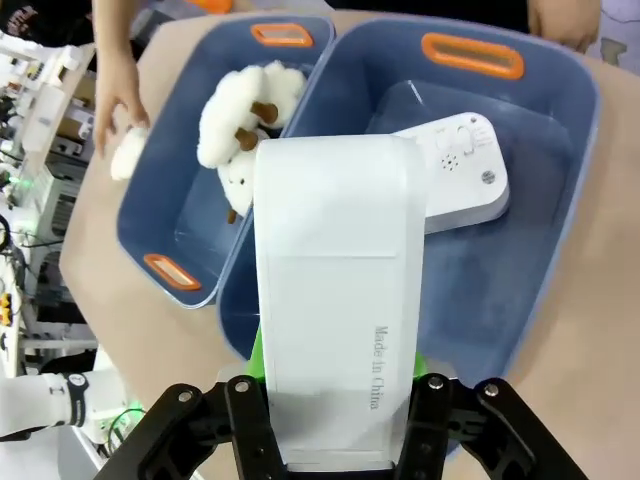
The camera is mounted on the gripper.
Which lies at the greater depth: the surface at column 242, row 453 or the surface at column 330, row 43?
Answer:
surface at column 330, row 43
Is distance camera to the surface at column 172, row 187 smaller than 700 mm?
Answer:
yep
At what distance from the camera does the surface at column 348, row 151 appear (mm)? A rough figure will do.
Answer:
88
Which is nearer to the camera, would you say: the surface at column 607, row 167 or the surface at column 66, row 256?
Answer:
surface at column 607, row 167
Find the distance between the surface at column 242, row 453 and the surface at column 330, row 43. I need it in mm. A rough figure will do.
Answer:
274
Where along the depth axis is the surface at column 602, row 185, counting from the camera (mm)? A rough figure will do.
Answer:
219
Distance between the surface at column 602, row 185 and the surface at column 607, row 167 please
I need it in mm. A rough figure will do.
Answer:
17
